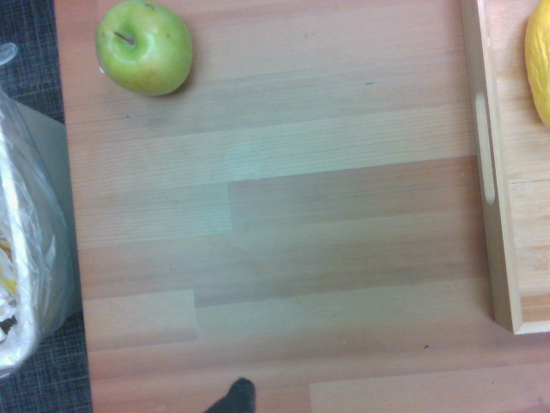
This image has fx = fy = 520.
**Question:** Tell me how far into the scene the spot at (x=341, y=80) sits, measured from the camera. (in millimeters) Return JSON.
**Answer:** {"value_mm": 446}

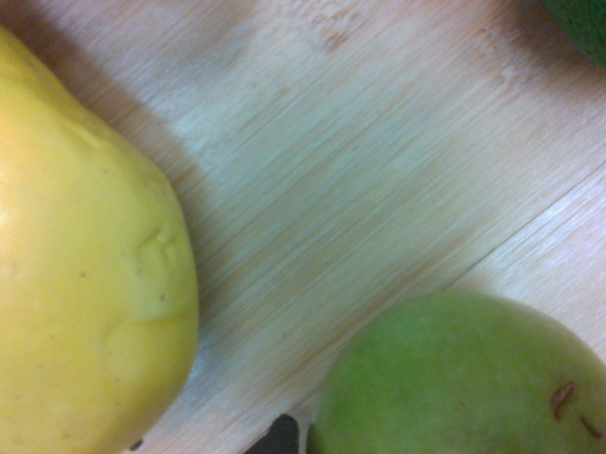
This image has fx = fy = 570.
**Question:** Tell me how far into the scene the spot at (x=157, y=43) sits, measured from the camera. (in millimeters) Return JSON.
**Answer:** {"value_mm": 228}

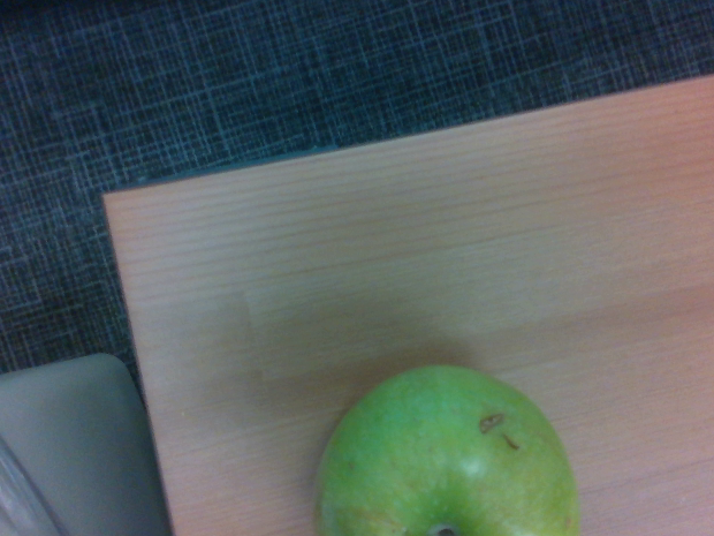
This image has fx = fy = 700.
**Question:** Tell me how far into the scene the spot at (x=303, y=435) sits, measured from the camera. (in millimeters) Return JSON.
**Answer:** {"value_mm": 231}

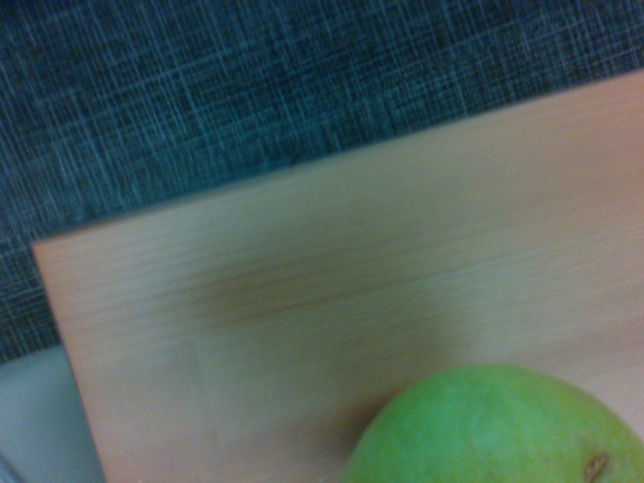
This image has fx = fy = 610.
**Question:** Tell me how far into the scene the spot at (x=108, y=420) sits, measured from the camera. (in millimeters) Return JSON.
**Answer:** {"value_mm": 189}

